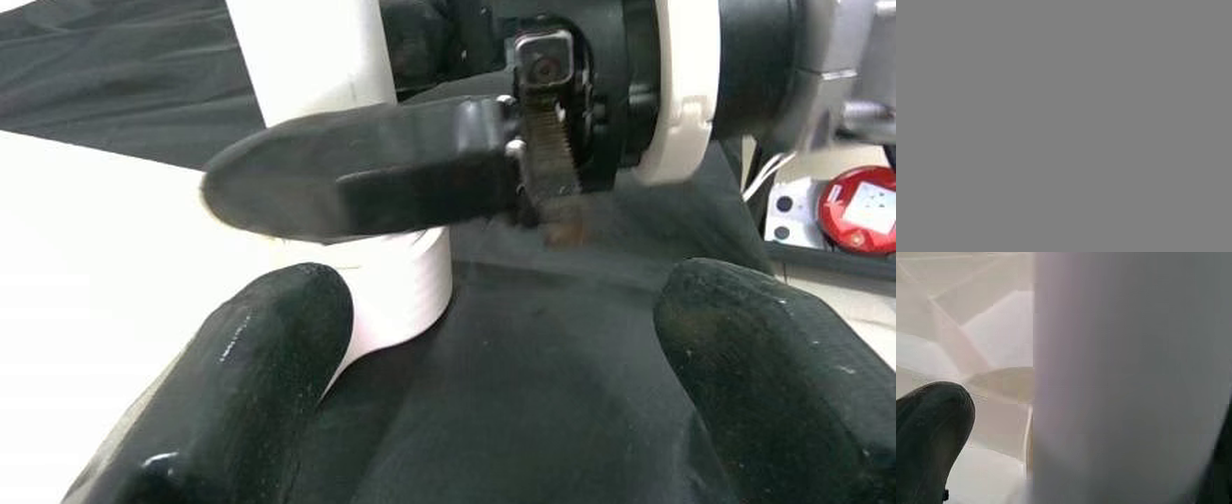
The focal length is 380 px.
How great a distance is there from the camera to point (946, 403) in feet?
0.272

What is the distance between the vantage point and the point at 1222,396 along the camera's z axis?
6.9cm

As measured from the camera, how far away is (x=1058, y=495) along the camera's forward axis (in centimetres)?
8.0

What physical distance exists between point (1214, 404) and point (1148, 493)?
21mm

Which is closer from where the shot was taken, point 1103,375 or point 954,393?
point 1103,375

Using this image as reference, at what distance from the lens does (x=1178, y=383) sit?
0.063 m

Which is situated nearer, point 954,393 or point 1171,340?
point 1171,340

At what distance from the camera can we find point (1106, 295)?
0.057 metres

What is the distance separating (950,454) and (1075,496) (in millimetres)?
29

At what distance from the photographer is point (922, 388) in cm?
8.8

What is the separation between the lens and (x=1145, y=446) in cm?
6.8

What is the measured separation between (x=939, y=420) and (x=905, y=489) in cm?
1.8

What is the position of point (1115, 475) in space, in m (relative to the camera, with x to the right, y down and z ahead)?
(0.009, 0.018, 0.071)

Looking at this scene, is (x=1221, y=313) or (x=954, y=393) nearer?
(x=1221, y=313)

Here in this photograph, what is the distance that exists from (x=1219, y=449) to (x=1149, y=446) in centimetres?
2.3

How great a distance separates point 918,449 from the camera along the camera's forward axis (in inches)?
2.70

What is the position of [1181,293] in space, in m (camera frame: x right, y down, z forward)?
(0.017, -0.012, 0.056)

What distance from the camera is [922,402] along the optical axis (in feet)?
0.259

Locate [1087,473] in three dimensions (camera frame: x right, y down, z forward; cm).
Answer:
(0.4, 1.8, 7.3)

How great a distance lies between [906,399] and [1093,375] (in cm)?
4.3

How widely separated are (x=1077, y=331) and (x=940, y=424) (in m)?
0.037
